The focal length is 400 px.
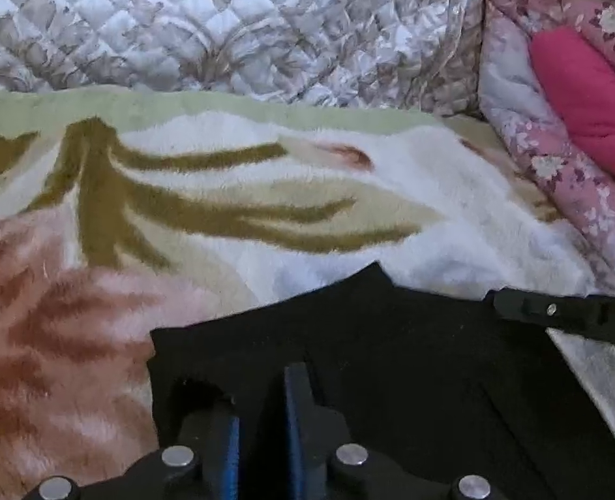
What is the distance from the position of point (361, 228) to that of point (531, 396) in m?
0.139

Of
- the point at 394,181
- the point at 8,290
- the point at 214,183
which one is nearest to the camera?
the point at 8,290

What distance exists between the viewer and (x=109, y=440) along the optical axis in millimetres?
114

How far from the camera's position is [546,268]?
0.927ft

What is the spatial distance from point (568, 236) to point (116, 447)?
0.424m

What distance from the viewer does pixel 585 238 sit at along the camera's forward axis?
1.266ft

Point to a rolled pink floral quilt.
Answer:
(612, 84)

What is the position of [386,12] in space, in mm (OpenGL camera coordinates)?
(100, 281, -410)

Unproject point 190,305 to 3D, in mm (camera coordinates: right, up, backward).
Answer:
(-53, -25, -177)

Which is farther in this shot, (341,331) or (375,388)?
(341,331)

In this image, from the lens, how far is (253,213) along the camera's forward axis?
0.238 meters

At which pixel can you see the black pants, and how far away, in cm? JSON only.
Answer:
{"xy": [402, 345], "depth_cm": 16.4}

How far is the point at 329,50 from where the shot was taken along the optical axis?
0.404 metres

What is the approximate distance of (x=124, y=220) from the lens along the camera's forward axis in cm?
21.3

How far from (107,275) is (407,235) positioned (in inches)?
7.09

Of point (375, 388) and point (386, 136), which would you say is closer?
point (375, 388)

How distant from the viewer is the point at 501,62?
46.6 cm

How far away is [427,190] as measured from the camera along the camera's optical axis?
0.332 meters

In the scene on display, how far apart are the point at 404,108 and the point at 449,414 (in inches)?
18.03
